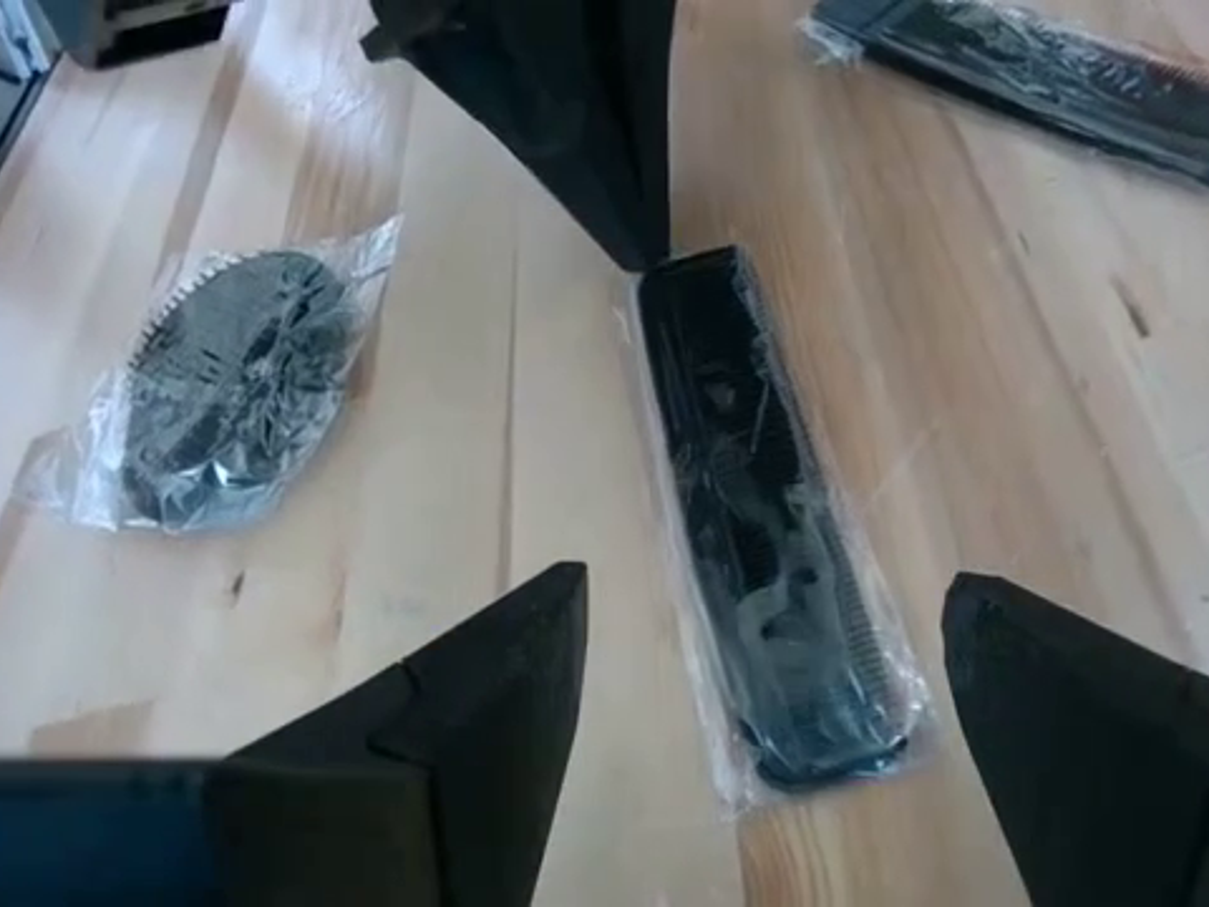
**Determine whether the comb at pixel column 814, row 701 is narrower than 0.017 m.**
no

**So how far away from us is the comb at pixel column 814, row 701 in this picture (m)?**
That's 0.144 m.

